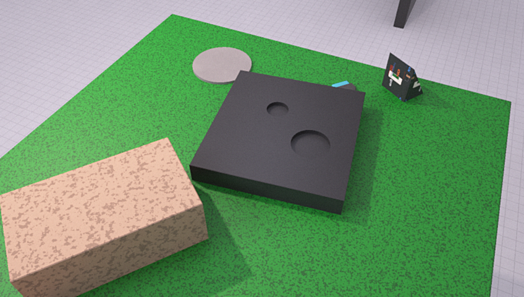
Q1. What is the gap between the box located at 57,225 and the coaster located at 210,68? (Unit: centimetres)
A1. 17.2

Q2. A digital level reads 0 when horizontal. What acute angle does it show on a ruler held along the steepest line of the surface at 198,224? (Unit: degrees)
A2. 90

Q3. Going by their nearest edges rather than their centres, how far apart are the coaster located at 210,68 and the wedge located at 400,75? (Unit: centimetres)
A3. 19.4

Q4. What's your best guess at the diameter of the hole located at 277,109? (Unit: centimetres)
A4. 2.8

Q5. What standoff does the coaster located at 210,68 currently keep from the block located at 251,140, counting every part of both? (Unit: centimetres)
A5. 1.0

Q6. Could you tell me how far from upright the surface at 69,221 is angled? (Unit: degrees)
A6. 90

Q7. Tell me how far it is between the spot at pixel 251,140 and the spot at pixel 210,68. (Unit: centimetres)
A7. 18.4

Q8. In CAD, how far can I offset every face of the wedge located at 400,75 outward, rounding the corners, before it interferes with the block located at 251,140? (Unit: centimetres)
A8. 5.6

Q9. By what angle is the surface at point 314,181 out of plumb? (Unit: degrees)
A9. 90

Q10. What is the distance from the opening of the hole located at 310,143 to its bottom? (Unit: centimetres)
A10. 0.6

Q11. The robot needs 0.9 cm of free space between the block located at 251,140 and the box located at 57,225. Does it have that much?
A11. yes

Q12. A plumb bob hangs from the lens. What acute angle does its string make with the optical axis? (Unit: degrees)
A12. 43

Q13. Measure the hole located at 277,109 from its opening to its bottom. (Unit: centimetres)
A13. 0.6

